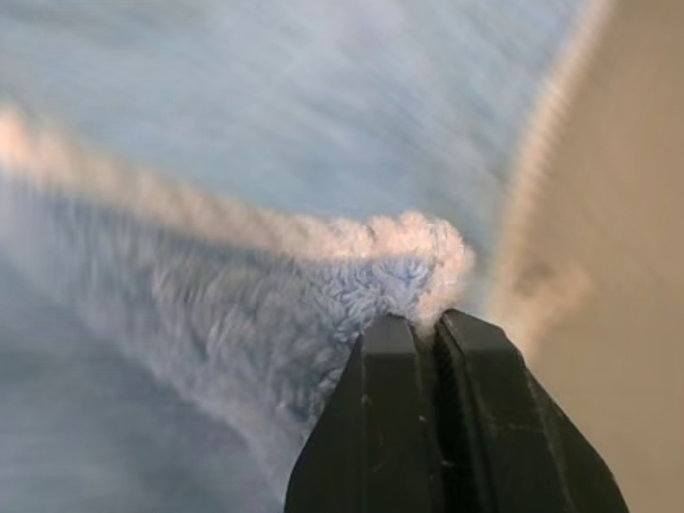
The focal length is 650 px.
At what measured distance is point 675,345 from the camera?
197mm

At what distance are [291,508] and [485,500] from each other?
0.019m

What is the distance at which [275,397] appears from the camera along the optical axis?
10.2 cm

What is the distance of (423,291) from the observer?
3.84 inches

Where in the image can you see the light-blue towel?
(133, 258)

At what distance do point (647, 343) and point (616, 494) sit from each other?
14.7cm

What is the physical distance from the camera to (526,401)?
0.072 m

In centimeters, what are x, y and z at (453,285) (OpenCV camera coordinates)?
(1.7, 0.4, 9.9)

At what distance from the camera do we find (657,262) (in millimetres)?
216

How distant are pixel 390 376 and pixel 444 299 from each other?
0.025 meters

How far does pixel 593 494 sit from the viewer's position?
6.2 cm

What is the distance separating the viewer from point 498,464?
6.4cm

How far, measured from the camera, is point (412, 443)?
0.216ft

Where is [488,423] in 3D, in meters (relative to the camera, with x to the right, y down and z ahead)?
(0.016, 0.018, 0.068)
